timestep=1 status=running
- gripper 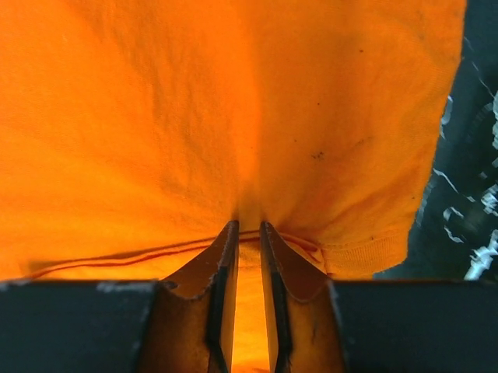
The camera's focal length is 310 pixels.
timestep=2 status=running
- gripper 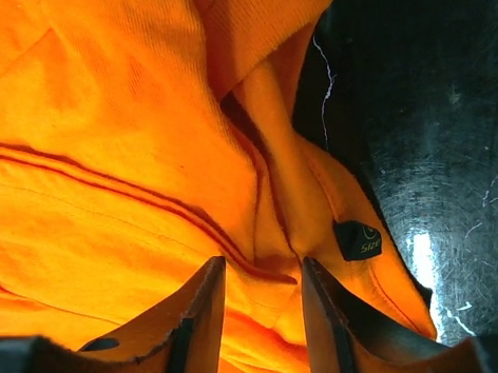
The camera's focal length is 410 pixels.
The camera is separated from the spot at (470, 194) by 13.2 centimetres.
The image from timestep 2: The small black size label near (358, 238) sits 12.6 centimetres from the camera.
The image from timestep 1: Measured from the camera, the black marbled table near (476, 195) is 14.4 centimetres away.
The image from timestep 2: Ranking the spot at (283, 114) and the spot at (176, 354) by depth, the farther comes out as the spot at (283, 114).
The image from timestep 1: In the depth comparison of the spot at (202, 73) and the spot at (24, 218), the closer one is the spot at (202, 73).
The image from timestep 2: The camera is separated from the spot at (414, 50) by 11.2 centimetres.
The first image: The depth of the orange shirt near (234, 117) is 12.0 centimetres.
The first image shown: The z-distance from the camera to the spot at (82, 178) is 13.5 centimetres.
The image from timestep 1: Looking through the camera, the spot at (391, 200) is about 13.6 centimetres away.
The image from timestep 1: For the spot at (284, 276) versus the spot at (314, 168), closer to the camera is the spot at (284, 276).
